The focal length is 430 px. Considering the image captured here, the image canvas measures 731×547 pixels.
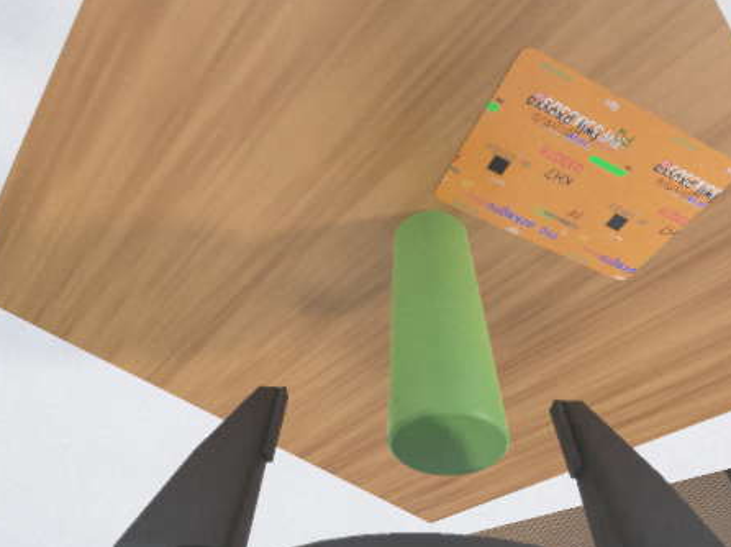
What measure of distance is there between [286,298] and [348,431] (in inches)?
4.04

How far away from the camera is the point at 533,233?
0.522ft

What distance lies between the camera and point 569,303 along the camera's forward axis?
0.590ft

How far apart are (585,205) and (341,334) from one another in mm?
114

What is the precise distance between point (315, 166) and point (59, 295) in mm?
137

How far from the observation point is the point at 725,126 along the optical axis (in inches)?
5.19

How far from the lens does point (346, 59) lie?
12.8 centimetres

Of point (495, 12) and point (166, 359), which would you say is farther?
point (166, 359)

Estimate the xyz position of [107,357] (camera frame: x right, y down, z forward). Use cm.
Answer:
(-13.0, 4.3, 22.3)

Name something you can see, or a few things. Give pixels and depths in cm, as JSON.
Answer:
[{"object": "cylinder", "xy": [441, 354], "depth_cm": 10.3}, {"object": "card", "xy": [581, 169], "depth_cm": 14.3}]

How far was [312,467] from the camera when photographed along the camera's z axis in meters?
0.282

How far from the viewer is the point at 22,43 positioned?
13.5 centimetres

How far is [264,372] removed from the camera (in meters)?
0.222

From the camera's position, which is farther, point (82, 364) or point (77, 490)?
point (77, 490)

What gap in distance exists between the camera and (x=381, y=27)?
122 millimetres

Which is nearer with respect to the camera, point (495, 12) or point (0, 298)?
point (495, 12)

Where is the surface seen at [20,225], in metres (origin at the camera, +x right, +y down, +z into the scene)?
(-0.136, -0.019, 0.175)

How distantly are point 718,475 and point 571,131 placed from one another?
91.13 inches
